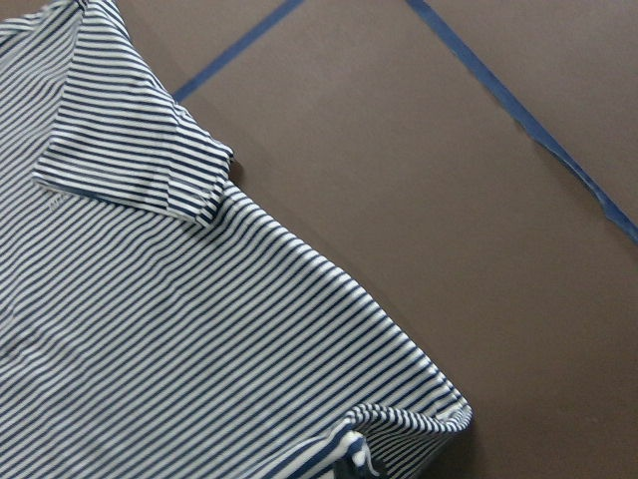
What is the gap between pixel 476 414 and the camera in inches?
10.97

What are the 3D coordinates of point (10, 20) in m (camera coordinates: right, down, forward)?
(-0.269, -0.189, 0.397)

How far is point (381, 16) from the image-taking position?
0.33 meters

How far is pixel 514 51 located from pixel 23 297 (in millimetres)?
397

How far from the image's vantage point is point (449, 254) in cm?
29.7

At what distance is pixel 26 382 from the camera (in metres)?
0.34

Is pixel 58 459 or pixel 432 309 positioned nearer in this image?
pixel 432 309

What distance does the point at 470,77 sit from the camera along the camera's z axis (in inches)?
12.31

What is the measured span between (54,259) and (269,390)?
19.5 cm

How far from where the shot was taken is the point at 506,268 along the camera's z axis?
0.947 feet

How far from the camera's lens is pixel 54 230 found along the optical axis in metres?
0.36

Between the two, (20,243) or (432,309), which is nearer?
(432,309)

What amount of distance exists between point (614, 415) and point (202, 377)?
254mm

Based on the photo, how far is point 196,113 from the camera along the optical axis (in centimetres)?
35.2

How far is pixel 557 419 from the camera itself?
0.27 metres

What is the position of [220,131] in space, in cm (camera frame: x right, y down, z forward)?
(-7.5, -8.0, 34.6)

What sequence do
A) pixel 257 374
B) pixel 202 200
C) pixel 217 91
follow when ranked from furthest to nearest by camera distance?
pixel 217 91 → pixel 202 200 → pixel 257 374

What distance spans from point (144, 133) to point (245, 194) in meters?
0.09

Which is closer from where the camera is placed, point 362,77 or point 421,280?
point 421,280

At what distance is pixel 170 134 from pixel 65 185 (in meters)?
0.10

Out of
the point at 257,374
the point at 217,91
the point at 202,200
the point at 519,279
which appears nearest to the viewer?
the point at 519,279

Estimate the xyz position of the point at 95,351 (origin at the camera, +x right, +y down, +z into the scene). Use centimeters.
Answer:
(-16.1, 8.1, 32.9)

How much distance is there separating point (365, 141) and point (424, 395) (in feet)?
0.56
